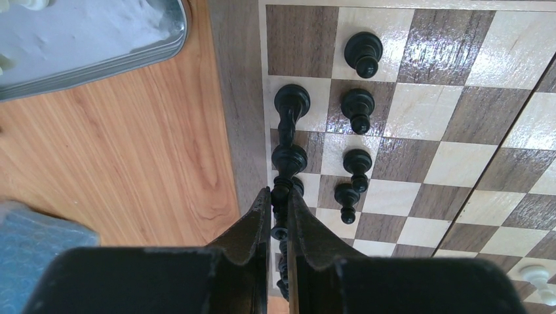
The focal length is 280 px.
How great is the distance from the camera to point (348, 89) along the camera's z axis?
13.5 cm

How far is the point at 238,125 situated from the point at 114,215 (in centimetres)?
19.7

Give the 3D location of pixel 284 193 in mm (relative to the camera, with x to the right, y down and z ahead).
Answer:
(1, 16, 132)

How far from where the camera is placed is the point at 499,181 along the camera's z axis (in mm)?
157

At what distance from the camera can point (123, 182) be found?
0.789ft

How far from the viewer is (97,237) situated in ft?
0.98

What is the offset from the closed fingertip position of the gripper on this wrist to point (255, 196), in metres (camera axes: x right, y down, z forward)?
(-0.017, 0.008, 0.043)

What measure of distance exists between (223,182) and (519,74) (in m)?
0.19

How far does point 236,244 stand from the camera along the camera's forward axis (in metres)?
0.08

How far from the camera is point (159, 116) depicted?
0.19 metres

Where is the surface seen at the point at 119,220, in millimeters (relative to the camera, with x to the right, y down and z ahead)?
(-162, 60, 278)

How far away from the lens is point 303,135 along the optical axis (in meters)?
0.15

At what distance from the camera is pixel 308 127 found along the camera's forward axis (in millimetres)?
151

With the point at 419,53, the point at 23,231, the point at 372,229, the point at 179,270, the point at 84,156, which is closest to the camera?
the point at 179,270

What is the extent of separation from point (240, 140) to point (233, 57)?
49mm

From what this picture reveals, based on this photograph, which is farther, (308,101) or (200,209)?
(200,209)

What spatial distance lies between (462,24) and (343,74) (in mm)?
50

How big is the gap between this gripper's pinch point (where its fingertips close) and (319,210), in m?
0.05

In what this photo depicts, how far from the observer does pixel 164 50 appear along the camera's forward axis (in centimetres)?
15.4

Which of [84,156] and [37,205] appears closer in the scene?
[84,156]

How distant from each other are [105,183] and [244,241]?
21.9cm

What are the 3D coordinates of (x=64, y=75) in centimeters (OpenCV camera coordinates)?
(-13.9, -5.4, 17.8)

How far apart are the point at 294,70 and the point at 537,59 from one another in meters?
0.10

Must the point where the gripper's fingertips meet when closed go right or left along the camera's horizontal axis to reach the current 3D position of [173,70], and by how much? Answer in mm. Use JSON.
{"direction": "left", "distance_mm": 64}

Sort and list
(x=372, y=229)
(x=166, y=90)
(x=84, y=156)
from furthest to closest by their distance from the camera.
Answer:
(x=84, y=156)
(x=372, y=229)
(x=166, y=90)

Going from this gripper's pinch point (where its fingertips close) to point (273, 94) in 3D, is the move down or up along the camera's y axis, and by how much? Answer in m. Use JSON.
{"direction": "up", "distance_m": 0.050}

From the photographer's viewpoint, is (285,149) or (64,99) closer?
(285,149)
